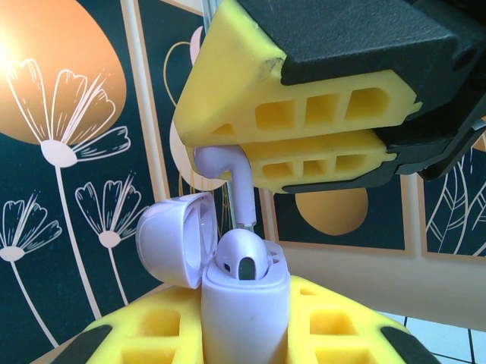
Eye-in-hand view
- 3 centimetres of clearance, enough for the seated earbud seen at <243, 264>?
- Yes
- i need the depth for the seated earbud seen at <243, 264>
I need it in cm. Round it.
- 7 centimetres
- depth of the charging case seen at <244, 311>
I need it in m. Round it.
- 0.06 metres
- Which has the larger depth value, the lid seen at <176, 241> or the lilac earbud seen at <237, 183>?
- The lilac earbud
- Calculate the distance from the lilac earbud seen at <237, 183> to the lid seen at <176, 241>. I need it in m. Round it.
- 0.03 metres
